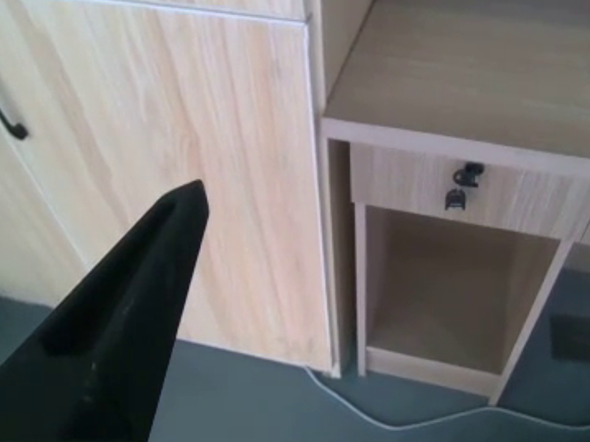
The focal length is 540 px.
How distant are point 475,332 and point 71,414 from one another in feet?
3.20

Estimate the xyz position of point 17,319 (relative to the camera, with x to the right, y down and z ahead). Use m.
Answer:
(-0.579, 0.209, 1.216)

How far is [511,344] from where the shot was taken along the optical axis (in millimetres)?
845

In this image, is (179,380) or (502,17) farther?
(179,380)

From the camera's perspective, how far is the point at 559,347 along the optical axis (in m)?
1.02

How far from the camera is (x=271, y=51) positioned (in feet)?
1.71

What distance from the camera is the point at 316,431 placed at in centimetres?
99.6

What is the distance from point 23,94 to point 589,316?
1055 millimetres

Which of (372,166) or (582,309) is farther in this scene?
(582,309)

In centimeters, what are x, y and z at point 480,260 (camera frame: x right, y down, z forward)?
(37.2, 8.1, 105.3)

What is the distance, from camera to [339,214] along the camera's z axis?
28.21 inches

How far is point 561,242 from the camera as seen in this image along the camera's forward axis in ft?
2.05

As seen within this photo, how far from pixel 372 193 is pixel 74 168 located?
397mm

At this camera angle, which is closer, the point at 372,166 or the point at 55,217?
the point at 372,166

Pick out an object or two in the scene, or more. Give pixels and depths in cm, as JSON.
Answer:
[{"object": "cabinet", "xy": [163, 160], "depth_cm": 68.6}]

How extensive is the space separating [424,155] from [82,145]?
42.6 cm

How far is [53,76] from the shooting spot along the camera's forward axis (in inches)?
25.09

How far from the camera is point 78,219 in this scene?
848mm
